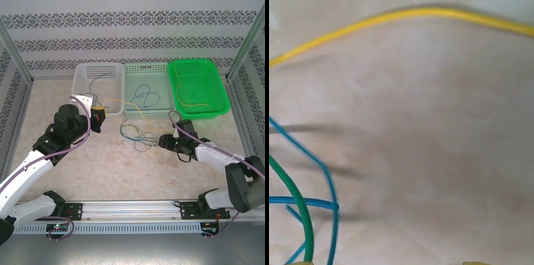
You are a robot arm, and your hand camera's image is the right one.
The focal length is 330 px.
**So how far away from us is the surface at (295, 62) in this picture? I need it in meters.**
roughly 0.164 m

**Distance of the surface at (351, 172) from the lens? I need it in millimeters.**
roughly 145 mm

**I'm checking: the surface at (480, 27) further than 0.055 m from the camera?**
yes

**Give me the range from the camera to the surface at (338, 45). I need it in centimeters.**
roughly 15.3 cm

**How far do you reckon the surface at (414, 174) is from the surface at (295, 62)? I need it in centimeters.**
roughly 8.3 cm

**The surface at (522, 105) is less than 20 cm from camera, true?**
yes

